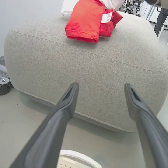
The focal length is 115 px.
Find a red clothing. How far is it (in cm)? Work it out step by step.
Position in the image: (85, 20)
Edges: (72, 11), (110, 36)
Size in pixels = √((110 − 72)² + (36 − 11)²) = 45 px
True size ≈ 12.2 cm
Distance = focal length × true size / size in pixels = 115 × 12.2 / 45 = 31.2 cm
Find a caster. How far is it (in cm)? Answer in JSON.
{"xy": [2, 89], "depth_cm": 52.9}
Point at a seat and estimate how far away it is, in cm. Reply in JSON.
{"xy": [88, 67], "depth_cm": 30.1}
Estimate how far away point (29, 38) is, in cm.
33.4
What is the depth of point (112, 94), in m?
0.310
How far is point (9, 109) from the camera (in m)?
0.485
